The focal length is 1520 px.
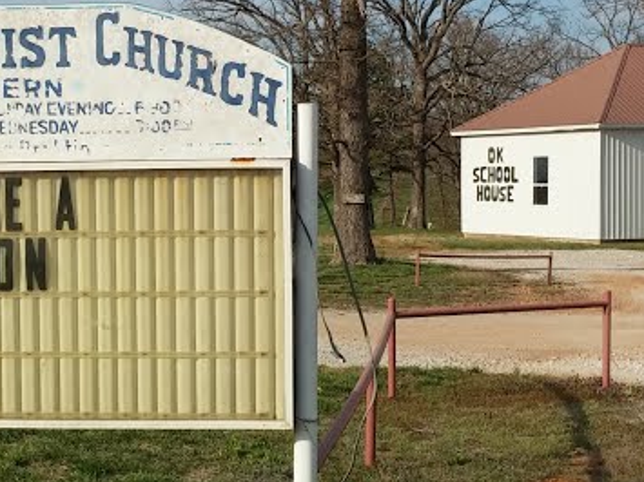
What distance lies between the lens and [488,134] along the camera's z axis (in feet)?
144

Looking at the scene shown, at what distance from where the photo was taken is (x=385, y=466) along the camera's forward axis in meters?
10.1

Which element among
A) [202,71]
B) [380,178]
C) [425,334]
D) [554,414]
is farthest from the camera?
[380,178]

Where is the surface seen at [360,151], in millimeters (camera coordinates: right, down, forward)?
(632, -1518, 25909)

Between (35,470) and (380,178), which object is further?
(380,178)

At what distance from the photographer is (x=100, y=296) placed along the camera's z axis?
688cm

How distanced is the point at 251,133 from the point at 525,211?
119 ft

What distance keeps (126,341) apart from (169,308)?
251 mm

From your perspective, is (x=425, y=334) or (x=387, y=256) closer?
(x=425, y=334)

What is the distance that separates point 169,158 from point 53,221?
2.04 ft

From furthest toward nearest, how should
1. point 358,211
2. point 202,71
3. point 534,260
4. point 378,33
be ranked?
point 378,33
point 534,260
point 358,211
point 202,71

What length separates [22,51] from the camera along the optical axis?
670cm

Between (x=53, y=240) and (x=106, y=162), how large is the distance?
452mm

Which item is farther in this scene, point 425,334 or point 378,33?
point 378,33

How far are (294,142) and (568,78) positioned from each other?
125 feet

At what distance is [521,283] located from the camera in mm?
25066

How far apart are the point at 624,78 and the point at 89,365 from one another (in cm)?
3639

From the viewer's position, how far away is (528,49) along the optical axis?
56.5 metres

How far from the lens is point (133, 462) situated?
9940 mm

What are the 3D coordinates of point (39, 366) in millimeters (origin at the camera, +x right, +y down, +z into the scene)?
(-1293, 577, 6876)

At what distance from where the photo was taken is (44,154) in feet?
22.1

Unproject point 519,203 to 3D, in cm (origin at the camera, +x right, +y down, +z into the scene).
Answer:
(543, -102, 4267)

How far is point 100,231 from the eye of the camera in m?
6.83
